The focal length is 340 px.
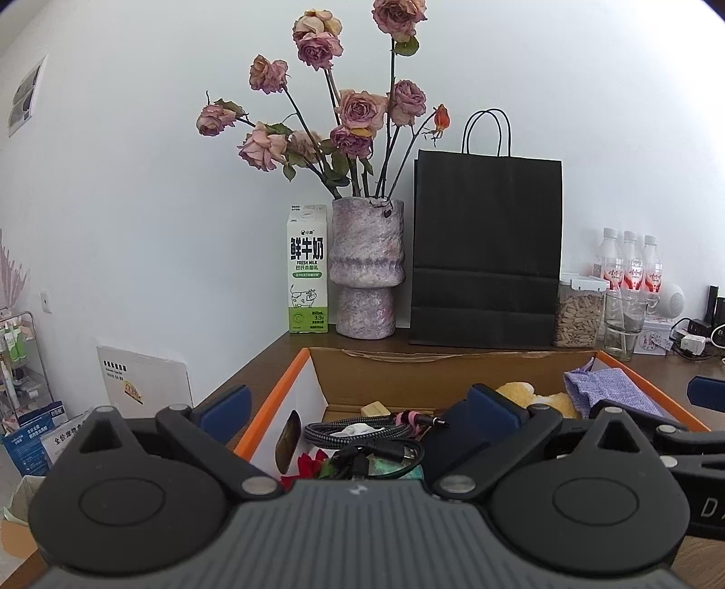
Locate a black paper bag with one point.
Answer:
(487, 254)

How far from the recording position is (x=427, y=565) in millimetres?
38

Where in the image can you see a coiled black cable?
(363, 446)

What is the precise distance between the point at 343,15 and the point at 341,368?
2.446ft

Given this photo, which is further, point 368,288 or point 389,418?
point 368,288

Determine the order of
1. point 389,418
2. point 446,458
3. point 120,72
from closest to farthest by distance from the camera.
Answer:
point 446,458, point 389,418, point 120,72

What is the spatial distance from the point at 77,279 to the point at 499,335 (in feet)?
4.049

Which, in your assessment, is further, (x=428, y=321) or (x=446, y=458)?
(x=428, y=321)

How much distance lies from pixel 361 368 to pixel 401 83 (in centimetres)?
40.9

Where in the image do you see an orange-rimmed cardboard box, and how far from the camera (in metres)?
(281,390), 0.243 metres

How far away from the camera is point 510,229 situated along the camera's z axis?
0.505 m

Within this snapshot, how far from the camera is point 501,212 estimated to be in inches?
19.92

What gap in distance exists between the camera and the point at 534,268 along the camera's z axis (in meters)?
0.503

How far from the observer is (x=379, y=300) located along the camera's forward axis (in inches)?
22.81

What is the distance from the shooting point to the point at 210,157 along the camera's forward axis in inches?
26.79

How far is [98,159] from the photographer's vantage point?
0.740m

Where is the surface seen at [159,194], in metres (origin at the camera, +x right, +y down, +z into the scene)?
(-0.512, -0.278, 0.724)

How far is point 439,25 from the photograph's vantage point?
0.528 metres

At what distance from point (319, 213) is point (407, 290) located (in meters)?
0.213

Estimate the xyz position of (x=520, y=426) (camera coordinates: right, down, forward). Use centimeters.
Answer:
(5.0, 3.8, 9.1)

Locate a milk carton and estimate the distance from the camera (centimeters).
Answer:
[307, 281], 59.8 centimeters
